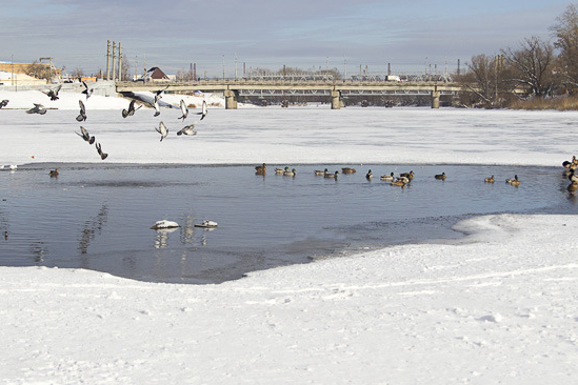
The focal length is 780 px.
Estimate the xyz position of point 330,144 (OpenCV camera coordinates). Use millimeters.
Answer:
(2047, -2389, 38614)

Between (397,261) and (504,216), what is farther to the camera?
(504,216)

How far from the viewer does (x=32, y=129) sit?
49765 mm

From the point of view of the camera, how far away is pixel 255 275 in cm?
1102

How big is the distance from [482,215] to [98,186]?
11660mm

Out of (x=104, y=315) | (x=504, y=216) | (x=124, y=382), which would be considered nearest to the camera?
(x=124, y=382)

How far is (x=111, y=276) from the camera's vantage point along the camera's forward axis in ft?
35.3

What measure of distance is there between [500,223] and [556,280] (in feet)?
20.0

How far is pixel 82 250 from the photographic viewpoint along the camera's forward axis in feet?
44.1

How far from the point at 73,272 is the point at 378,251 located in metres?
4.82

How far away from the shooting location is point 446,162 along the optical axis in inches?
1178

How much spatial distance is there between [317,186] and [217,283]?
495 inches

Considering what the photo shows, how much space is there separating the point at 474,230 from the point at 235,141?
2686cm

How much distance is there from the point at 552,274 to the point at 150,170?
1951 cm

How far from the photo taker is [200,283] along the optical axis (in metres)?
10.8

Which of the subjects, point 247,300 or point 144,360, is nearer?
point 144,360

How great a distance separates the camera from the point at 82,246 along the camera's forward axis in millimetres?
13868

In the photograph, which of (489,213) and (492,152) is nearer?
(489,213)

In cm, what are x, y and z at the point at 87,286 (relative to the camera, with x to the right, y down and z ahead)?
(-255, 119, 985)

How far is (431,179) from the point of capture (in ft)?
82.0

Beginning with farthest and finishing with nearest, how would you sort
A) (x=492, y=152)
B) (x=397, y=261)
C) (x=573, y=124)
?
(x=573, y=124)
(x=492, y=152)
(x=397, y=261)

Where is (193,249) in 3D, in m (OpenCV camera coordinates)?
(-1.65, 0.99, 13.38)

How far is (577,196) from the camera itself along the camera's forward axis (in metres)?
21.0
